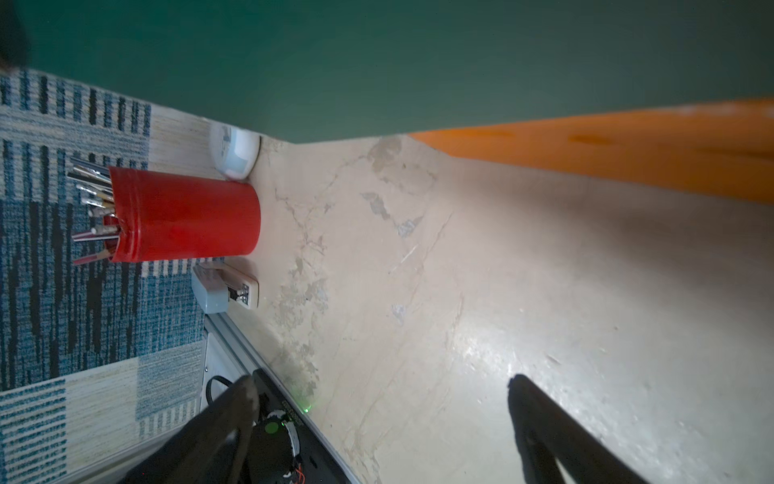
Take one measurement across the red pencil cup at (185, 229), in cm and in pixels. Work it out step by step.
Physical span ≈ 9.9 cm
Edge pixels: (185, 176), (185, 258)
Apparent span = 258 − 176 = 82 px
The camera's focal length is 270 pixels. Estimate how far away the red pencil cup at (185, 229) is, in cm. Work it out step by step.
Distance from the camera = focal length × physical span / apparent span = 270 × 9.9 / 82 = 32.6 cm
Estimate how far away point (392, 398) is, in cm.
24.8
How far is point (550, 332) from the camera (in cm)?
16.8
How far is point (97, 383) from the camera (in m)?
0.448
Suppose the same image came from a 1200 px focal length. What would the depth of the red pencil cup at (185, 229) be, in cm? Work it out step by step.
Distance from the camera = focal length × physical span / apparent span = 1200 × 9.9 / 82 = 144.9 cm
